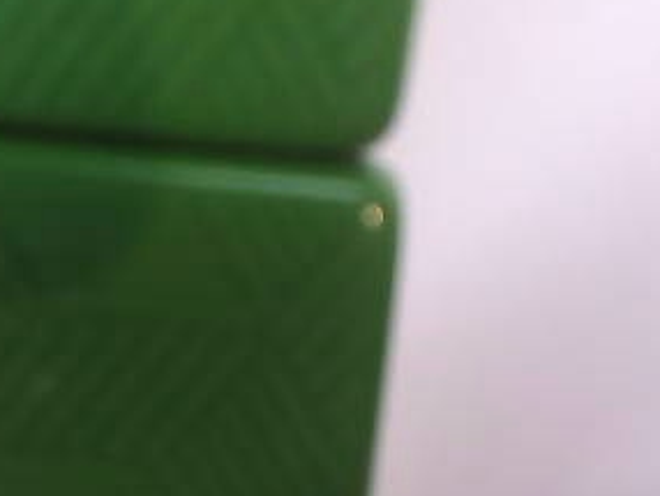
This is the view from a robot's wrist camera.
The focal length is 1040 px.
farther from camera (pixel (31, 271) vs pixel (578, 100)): pixel (578, 100)
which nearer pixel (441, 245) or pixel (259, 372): pixel (259, 372)
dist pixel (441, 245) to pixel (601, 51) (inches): 0.8
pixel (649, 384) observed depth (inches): 3.9
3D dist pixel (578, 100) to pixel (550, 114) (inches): 0.1
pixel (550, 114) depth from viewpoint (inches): 3.7
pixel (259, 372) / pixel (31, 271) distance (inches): 0.5
